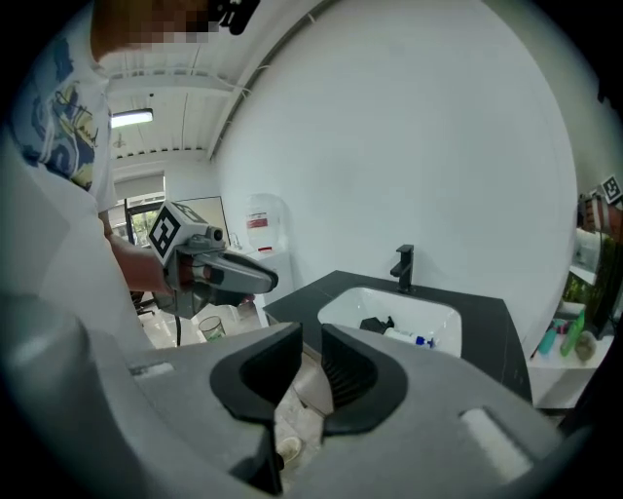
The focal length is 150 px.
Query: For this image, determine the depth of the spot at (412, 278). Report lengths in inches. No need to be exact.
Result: 21 in.
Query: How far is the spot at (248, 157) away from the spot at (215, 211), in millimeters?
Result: 1652 mm.
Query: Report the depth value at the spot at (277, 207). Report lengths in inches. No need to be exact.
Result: 42 in.
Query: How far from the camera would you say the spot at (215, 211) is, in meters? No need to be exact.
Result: 2.48 m.
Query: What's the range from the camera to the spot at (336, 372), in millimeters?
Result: 77 mm.
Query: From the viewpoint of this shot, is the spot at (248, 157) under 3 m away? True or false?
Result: True.
